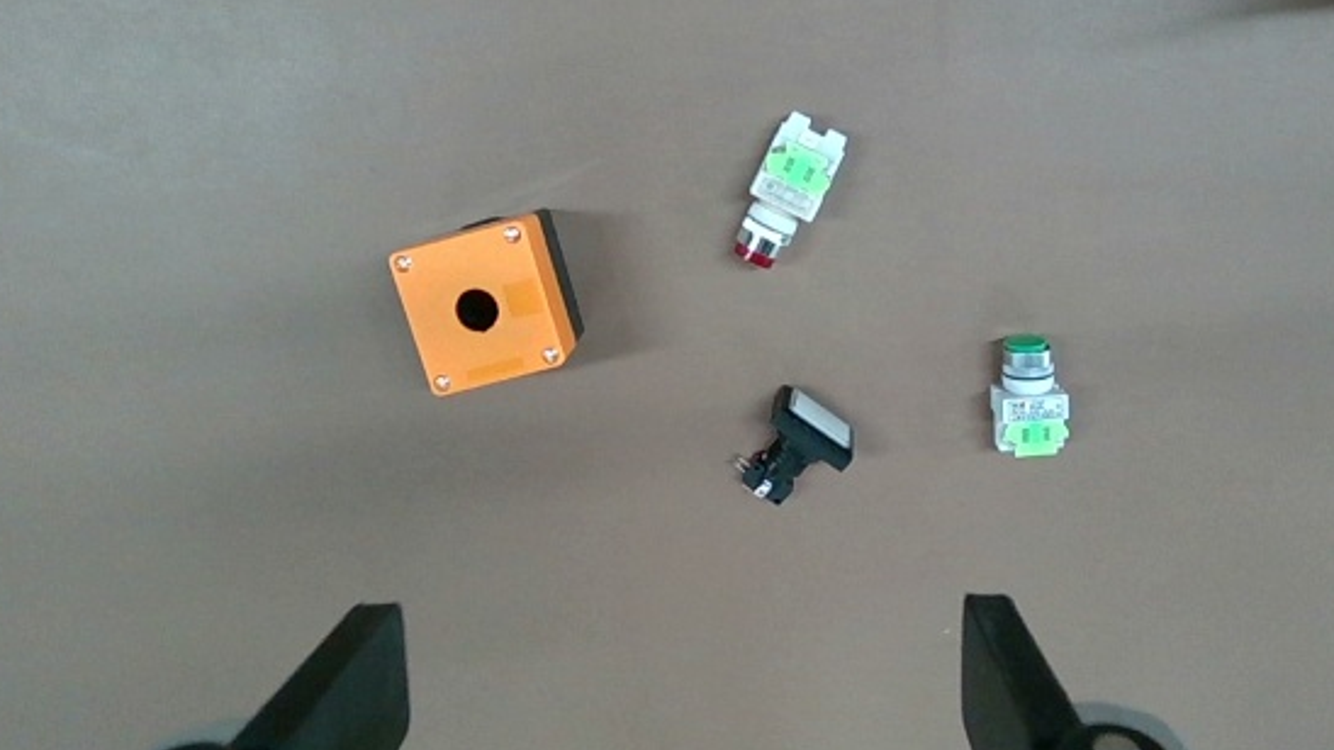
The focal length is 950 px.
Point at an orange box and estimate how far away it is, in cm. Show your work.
Position in the image: (485, 290)
Opposite edges: (467, 229), (510, 378)
Span in pixels = √((510 - 467)² + (378 - 229)²) = 155 px
Actual span ≈ 7.8 cm
Distance = focal length · actual span / span in pixels = 950 · 7.8 / 155 = 47.8 cm
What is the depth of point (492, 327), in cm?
47.4
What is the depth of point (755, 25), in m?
0.510
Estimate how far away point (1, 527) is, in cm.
55.8
